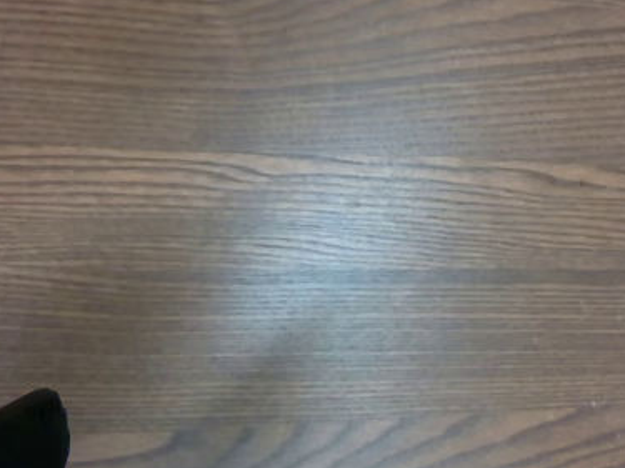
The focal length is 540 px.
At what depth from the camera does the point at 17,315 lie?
1.010 feet

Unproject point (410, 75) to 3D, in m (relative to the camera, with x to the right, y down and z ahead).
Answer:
(0.065, -0.105, 0.355)

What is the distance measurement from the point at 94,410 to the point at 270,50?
0.237 meters

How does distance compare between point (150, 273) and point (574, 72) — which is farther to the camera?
point (574, 72)

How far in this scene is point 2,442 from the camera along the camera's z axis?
79mm

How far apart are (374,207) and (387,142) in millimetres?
44

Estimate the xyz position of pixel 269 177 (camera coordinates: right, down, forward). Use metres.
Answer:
(-0.026, -0.035, 0.335)

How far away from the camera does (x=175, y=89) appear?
0.333 meters

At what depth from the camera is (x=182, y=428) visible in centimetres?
31.2

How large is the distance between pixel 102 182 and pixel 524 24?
0.300 m

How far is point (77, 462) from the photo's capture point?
30.4cm

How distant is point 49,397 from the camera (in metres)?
0.093

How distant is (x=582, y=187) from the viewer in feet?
1.195

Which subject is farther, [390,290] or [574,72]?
[574,72]

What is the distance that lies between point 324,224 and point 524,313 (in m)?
0.145

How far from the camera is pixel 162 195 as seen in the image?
1.067ft

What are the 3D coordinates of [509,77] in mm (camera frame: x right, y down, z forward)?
(136, -108, 366)

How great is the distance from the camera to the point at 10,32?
12.75 inches

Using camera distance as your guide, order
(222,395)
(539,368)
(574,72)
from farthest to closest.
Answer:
1. (574,72)
2. (539,368)
3. (222,395)

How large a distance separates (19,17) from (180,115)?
10.9 centimetres

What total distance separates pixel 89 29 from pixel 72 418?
22.7cm

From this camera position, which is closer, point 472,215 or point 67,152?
point 67,152

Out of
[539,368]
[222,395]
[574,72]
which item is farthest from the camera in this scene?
[574,72]
